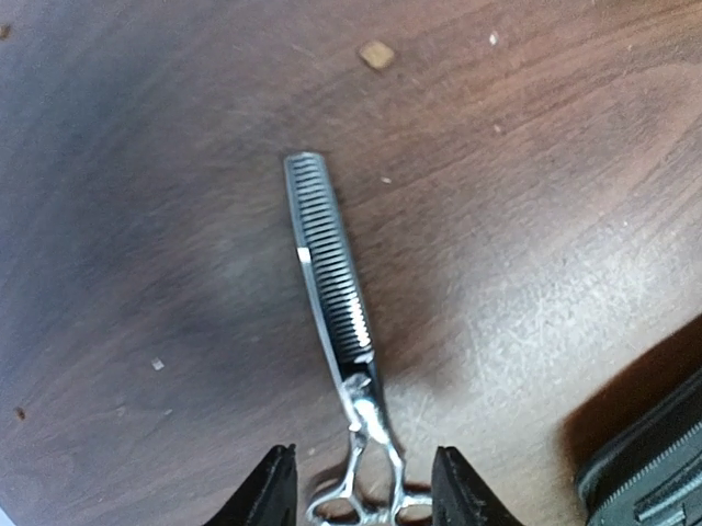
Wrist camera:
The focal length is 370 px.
### For someone behind the camera facing the same way, is the black case at (644, 460) on their right-hand side?
Yes

### If the image centre were the origin and the x-axis pointed right, would the black case at (644, 460)'s x value be negative or positive?
Positive

